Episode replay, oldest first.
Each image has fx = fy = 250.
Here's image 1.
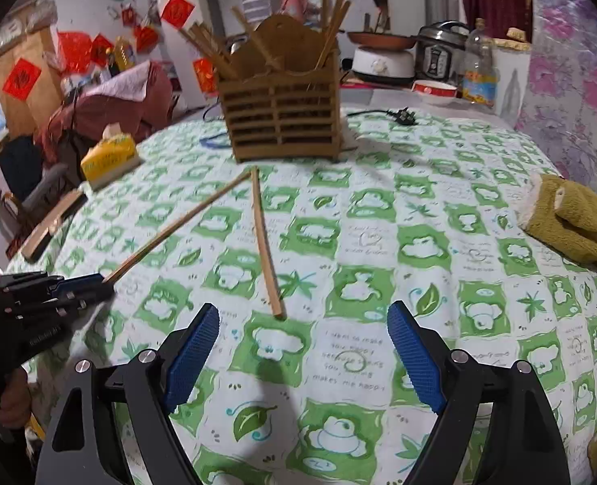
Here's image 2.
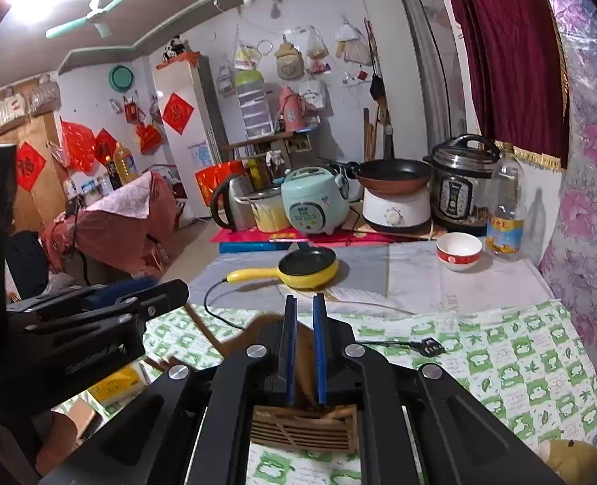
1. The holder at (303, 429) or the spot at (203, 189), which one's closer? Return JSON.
{"estimate": "holder at (303, 429)"}
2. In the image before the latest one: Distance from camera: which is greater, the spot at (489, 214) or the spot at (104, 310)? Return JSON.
{"estimate": "spot at (489, 214)"}
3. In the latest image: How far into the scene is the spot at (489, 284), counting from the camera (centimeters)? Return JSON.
{"estimate_cm": 42.1}
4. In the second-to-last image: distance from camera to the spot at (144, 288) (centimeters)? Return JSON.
{"estimate_cm": 17.9}
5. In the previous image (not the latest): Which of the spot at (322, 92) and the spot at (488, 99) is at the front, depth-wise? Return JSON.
{"estimate": "spot at (322, 92)"}
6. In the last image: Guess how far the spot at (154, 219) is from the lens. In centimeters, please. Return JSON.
{"estimate_cm": 166.2}
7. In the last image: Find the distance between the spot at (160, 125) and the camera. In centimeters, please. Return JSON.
{"estimate_cm": 233.5}
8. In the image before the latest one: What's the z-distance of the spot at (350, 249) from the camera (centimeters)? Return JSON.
{"estimate_cm": 18.5}
